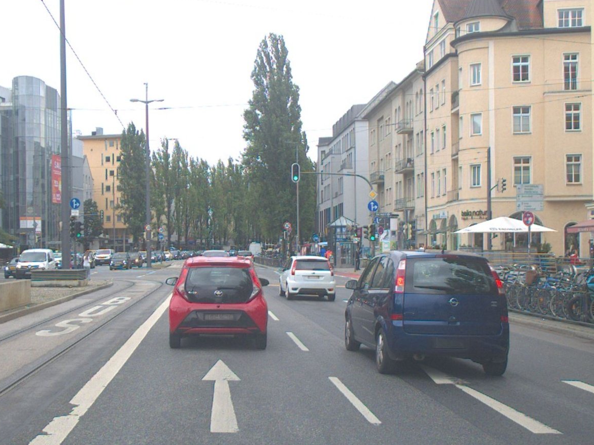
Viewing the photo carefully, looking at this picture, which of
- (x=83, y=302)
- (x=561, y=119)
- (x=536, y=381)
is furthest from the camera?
(x=561, y=119)

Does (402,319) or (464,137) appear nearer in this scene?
(402,319)

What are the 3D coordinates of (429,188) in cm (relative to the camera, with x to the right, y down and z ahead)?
(1253, -309, 7991)

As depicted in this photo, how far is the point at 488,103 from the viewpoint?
6624 centimetres

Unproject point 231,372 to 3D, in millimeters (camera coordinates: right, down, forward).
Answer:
(-852, 1866, 10639)

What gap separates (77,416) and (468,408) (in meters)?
3.93

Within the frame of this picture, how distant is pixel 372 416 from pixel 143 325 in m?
9.81

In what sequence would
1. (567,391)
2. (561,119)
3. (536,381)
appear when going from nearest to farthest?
(567,391)
(536,381)
(561,119)

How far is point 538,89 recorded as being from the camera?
65.9 m

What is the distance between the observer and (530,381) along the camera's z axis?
1067 centimetres

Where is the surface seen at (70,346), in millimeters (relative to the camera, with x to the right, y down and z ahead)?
(-3696, 1944, 13170)

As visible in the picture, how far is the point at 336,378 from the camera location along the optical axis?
408 inches

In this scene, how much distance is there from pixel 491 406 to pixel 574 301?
10799 millimetres

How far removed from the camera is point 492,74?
66.2 m

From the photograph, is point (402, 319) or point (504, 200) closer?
point (402, 319)

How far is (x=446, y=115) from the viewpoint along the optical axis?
74030mm

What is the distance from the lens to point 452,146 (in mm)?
72373

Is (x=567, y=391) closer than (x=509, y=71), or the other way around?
(x=567, y=391)

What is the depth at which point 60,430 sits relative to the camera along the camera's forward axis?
6.94 metres

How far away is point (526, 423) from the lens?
7.84 metres

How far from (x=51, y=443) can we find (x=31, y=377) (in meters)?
3.75

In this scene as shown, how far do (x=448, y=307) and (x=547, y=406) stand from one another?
6.17 ft

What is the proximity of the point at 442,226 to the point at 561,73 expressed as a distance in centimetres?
1689
